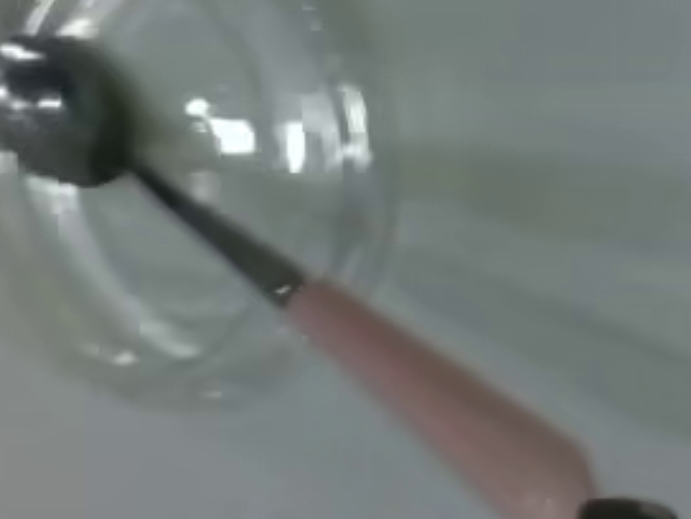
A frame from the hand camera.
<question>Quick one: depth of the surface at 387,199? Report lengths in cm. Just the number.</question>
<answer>26.8</answer>
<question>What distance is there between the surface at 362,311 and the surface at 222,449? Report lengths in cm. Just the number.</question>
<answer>6.5</answer>
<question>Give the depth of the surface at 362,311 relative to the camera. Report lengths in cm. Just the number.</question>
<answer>24.0</answer>
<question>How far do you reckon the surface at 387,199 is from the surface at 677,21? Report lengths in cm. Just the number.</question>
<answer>5.9</answer>
